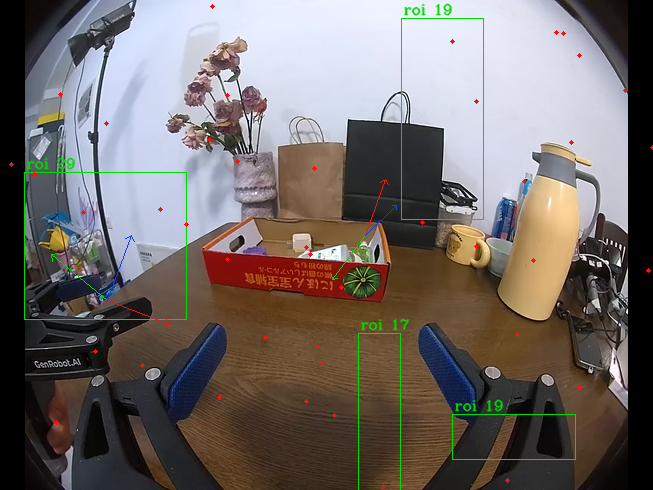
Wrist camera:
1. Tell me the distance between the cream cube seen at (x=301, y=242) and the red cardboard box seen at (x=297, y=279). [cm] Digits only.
17.9
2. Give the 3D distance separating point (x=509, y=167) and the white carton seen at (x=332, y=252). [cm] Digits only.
66.0
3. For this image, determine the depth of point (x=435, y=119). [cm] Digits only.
53.4
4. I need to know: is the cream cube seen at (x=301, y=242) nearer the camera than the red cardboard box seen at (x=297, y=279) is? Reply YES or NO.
NO.
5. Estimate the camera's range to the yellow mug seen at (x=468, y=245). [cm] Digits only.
47.3
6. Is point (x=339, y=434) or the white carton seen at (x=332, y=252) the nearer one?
point (x=339, y=434)
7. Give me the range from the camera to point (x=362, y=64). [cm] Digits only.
50.7
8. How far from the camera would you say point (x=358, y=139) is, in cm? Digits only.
52.7
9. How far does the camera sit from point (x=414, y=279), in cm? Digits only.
43.5
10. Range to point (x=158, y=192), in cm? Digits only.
85.6
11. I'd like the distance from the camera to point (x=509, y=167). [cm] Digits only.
52.1
